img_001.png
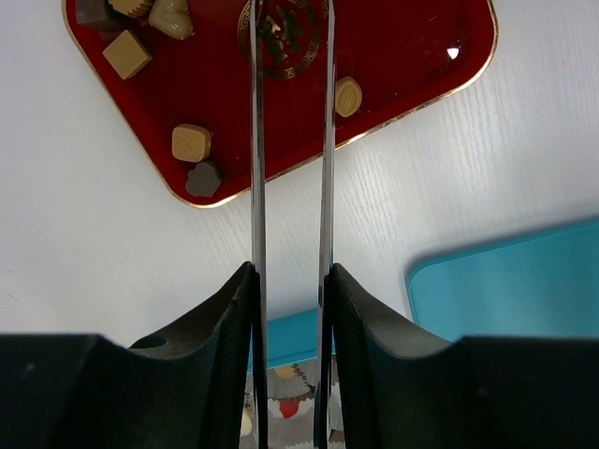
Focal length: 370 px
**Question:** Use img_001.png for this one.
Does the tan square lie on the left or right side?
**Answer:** Left.

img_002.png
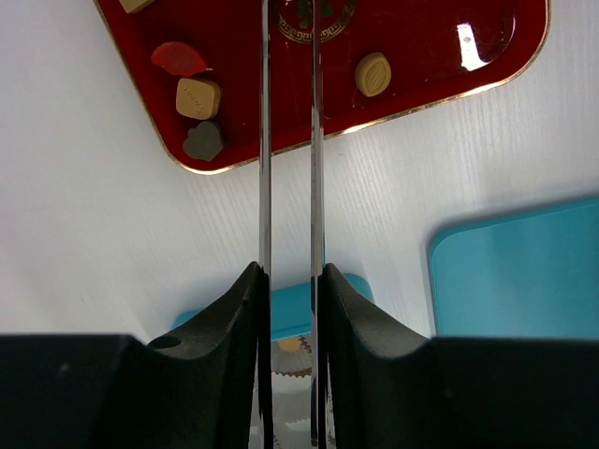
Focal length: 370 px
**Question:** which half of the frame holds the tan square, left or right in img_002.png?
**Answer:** Left.

